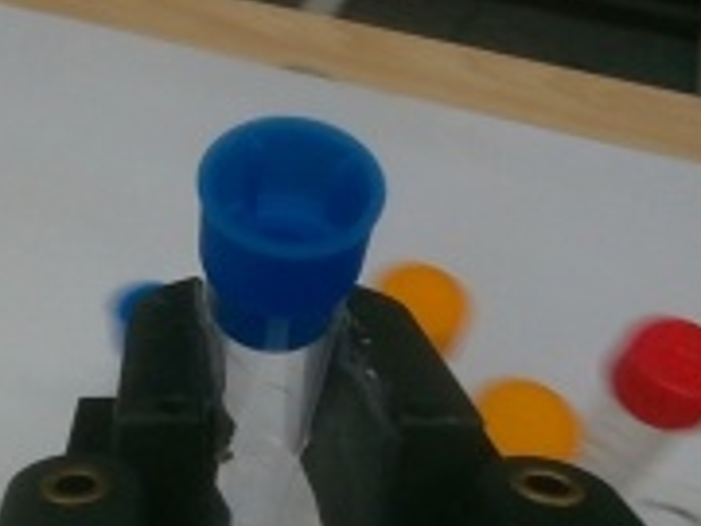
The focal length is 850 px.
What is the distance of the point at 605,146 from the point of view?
1.476 ft

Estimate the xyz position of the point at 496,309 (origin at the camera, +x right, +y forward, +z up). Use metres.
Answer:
(0.056, 0.357, -0.019)

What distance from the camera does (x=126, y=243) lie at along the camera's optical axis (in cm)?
34.7

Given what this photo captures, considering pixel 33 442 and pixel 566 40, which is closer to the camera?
pixel 33 442

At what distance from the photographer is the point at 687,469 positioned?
31.7 centimetres

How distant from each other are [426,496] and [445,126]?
0.378m

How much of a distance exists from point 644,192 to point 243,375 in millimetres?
376

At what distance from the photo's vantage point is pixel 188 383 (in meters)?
0.076

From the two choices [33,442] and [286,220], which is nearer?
[286,220]

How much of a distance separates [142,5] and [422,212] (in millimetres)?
247

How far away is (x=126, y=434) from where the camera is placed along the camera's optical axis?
0.072 metres

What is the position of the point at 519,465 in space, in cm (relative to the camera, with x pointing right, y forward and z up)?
(1.4, 7.8, -1.8)

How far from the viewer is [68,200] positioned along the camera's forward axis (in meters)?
0.359

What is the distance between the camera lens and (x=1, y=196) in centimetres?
35.4

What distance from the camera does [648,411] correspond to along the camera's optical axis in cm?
17.3

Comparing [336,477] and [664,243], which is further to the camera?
[664,243]

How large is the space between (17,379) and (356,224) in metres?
0.255

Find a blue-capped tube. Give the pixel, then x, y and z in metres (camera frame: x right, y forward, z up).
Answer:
(286, 263), at (-0.005, 0.067, 0.000)
